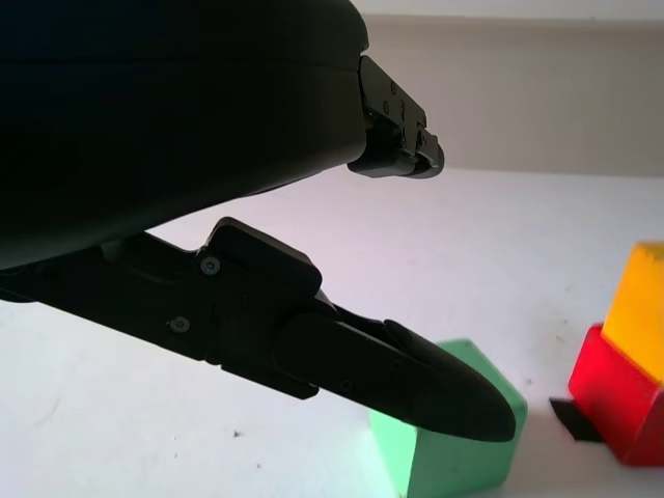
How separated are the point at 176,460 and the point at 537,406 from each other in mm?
181

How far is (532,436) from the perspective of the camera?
19.7 cm

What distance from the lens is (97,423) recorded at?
0.662 feet

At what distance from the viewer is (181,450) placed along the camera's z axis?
18.9 centimetres

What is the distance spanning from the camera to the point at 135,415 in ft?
0.67

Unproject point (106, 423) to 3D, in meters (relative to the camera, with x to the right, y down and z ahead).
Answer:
(-0.112, 0.089, 0.202)

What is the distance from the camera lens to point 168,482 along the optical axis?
6.93 inches

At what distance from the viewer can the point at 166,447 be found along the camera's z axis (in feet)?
0.62

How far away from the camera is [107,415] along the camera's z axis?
8.11 inches

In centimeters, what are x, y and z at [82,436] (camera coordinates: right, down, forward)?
(-12.1, 9.3, 19.6)

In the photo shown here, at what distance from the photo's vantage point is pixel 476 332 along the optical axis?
25.7 centimetres

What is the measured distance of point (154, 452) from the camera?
0.19 meters

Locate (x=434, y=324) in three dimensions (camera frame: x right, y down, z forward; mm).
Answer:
(67, 51, 265)

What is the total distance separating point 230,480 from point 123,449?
0.06 m
